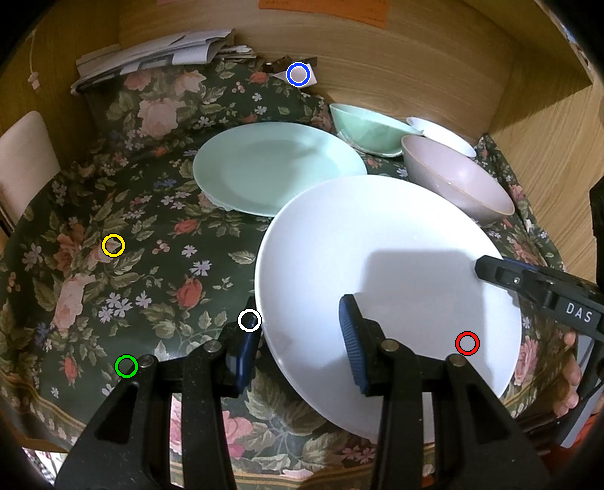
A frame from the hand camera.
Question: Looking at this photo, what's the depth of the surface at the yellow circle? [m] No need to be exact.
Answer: ~0.15 metres

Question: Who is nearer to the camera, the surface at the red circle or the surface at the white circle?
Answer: The surface at the white circle

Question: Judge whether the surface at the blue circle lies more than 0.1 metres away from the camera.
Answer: Yes

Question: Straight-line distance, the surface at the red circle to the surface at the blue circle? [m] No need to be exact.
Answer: ~0.35 metres

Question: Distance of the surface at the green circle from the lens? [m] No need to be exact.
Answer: ~0.09 metres

